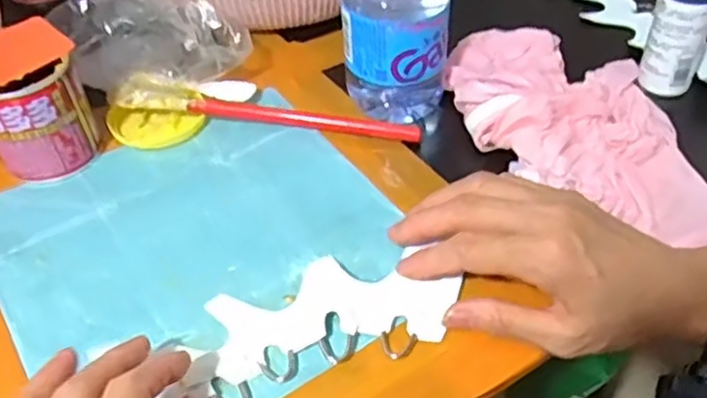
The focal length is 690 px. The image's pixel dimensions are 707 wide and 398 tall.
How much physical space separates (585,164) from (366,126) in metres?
0.152

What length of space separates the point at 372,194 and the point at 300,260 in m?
0.069

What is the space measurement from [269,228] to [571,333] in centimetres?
18.9

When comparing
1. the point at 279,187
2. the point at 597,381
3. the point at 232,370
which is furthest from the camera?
the point at 597,381

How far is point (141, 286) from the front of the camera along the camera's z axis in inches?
15.63

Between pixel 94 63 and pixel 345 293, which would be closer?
pixel 345 293

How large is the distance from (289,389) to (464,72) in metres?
0.262

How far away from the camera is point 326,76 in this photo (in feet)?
1.760

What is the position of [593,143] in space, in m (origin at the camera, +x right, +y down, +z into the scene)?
(0.157, -0.036, 0.442)

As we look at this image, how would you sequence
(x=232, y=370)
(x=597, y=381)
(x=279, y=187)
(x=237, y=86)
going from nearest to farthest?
(x=232, y=370), (x=279, y=187), (x=237, y=86), (x=597, y=381)

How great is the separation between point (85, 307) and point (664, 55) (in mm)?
416

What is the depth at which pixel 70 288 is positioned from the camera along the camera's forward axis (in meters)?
0.398

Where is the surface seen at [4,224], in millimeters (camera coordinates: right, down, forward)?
(-215, 16, 435)

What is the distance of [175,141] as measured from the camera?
486mm

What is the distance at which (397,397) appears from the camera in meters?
0.334

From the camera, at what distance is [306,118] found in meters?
0.494

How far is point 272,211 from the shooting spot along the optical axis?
0.436 metres

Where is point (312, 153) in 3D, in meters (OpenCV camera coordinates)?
(-0.028, -0.031, 0.471)

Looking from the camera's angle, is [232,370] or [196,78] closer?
[232,370]

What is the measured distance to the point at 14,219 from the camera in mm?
438

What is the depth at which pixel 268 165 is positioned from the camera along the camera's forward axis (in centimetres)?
46.6

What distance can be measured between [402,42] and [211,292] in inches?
7.62
